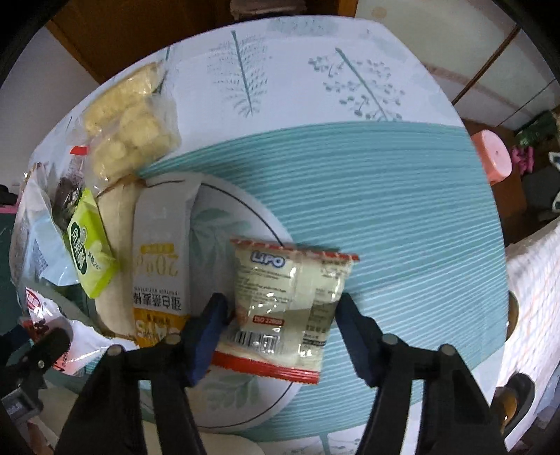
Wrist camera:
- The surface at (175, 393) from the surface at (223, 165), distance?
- approx 13.1 centimeters
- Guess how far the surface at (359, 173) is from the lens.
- The camera is 13.1 centimeters from the surface at (359, 173).
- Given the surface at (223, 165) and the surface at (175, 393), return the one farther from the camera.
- The more distant is the surface at (223, 165).
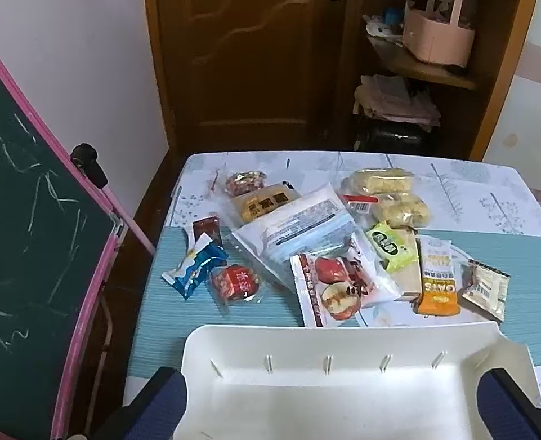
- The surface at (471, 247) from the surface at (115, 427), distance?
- approx 50.5 centimeters
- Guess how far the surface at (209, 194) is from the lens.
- The camera is 55.5 centimeters from the surface at (209, 194).
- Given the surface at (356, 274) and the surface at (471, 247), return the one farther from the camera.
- The more distant is the surface at (471, 247).
